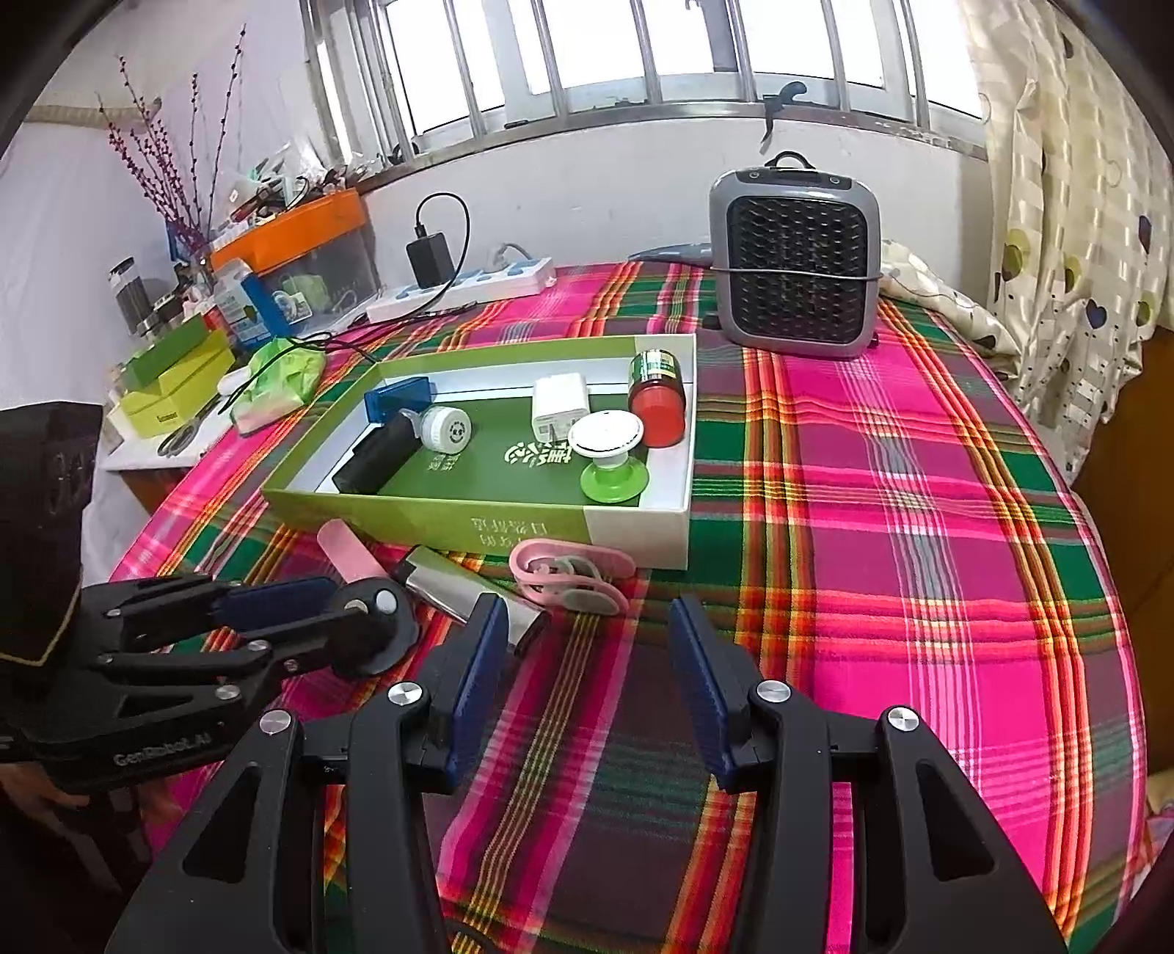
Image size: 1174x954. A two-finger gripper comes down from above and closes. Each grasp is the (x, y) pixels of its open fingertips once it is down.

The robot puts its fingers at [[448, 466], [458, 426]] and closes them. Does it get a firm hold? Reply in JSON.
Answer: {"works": true}

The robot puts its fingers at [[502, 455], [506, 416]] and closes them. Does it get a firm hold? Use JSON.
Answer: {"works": false, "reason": "misses"}

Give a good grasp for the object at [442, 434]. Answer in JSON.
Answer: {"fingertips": [[422, 480], [473, 412]]}

